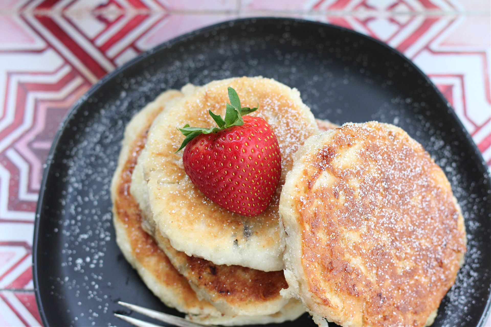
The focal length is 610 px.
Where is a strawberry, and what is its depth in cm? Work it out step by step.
Pixel: (234, 160)
Endpoints: (210, 111), (257, 213)
Apparent size = sqrt((257 - 210)^2 + (213 - 111)^2) = 112 px
Real size: about 4.2 cm
Depth = focal length * real size / apparent size = 610 * 4.2 / 112 = 22.9 cm
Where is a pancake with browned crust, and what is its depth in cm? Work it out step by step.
Pixel: (220, 277)
Endpoints: (131, 189), (300, 311)
Apparent size = sqrt((300 - 131)^2 + (311 - 189)^2) = 208 px
Real size: about 8.7 cm
Depth = focal length * real size / apparent size = 610 * 8.7 / 208 = 25.5 cm
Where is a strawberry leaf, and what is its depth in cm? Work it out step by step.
Pixel: (221, 123)
Endpoints: (175, 152), (257, 104)
Apparent size = sqrt((257 - 175)^2 + (152 - 104)^2) = 95 px
Real size: about 3.5 cm
Depth = focal length * real size / apparent size = 610 * 3.5 / 95 = 22.5 cm
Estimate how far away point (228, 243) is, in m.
0.238
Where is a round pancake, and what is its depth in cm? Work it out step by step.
Pixel: (196, 208)
Endpoints: (199, 256), (246, 78)
Apparent size = sqrt((246 - 199)^2 + (256 - 78)^2) = 184 px
Real size: about 7.4 cm
Depth = focal length * real size / apparent size = 610 * 7.4 / 184 = 24.5 cm
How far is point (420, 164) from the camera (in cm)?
26.3
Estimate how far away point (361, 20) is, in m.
0.342
